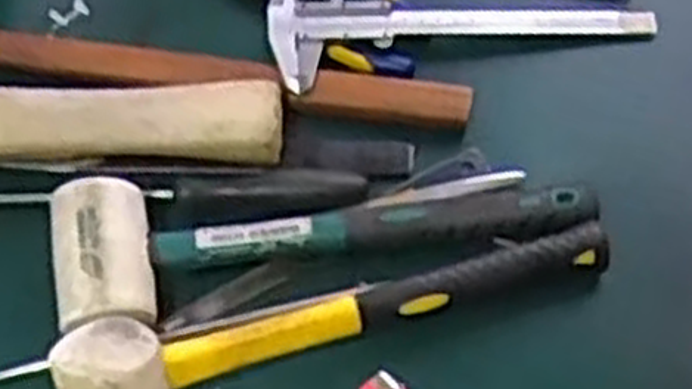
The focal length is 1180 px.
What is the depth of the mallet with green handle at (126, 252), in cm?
61.2
